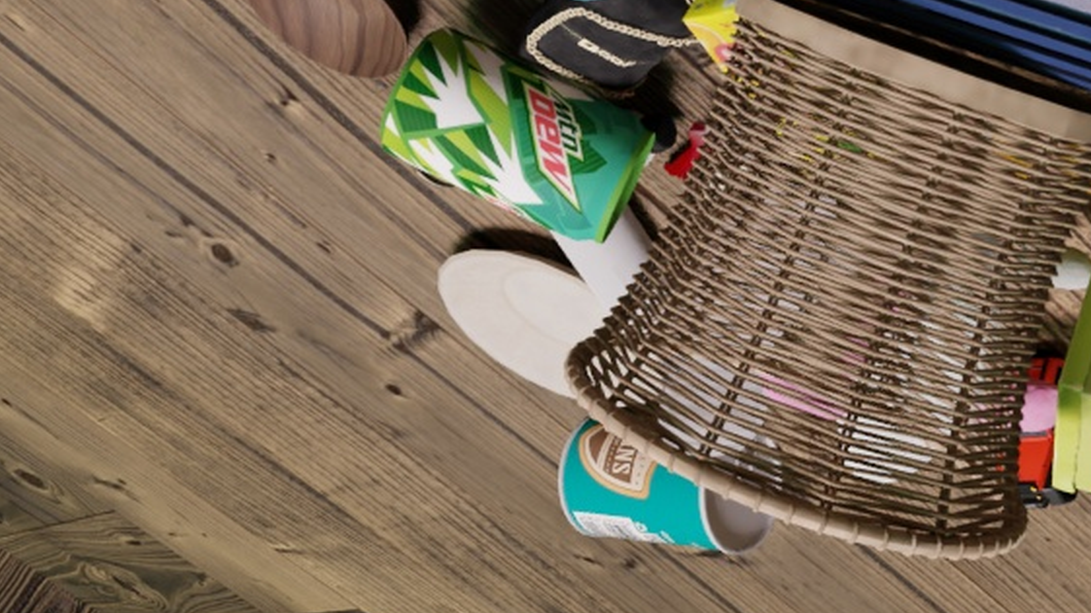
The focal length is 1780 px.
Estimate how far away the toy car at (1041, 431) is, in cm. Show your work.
Edge pixels: (1035, 357), (1045, 508)
Physical size ≈ 9.5 cm
Apparent size = √((1045 − 1035)² + (508 − 357)²) = 151 px
Depth = focal length × physical size ÷ apparent size = 1780 × 9.5 ÷ 151 = 112.0 cm
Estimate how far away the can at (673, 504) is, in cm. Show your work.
Edge pixels: (564, 445), (752, 549)
Physical size ≈ 16.7 cm
Apparent size = √((752 − 564)² + (549 − 445)²) = 215 px
Depth = focal length × physical size ÷ apparent size = 1780 × 16.7 ÷ 215 = 138.3 cm
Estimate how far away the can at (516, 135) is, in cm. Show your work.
Edge pixels: (394, 82), (634, 192)
Physical size ≈ 15.5 cm
Apparent size = √((634 − 394)² + (192 − 82)²) = 264 px
Depth = focal length × physical size ÷ apparent size = 1780 × 15.5 ÷ 264 = 104.5 cm
